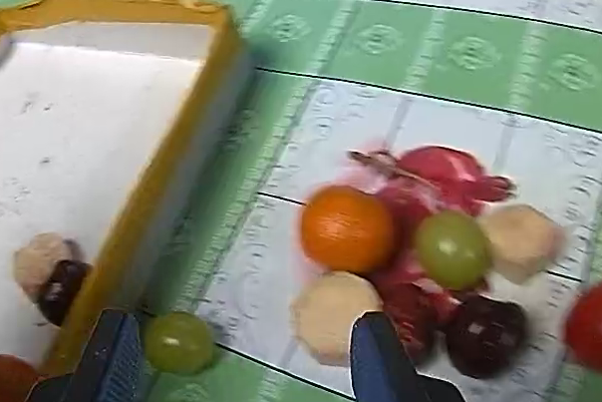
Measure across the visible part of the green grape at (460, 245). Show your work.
Real span ≈ 2.6 cm
Opposite edges: (423, 272), (484, 230)
Span in the image = sqrt((484 - 423)^2 + (272 - 230)^2) = 74 px
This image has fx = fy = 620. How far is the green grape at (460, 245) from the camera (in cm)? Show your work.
Distance = focal length * real span / span in the image = 620 * 2.6 / 74 = 21.8 cm
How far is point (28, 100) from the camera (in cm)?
34.9
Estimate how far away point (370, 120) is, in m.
0.268
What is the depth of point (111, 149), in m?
0.307
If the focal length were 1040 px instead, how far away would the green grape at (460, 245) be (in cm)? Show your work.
Distance = focal length * real span / span in the image = 1040 * 2.6 / 74 = 36.5 cm
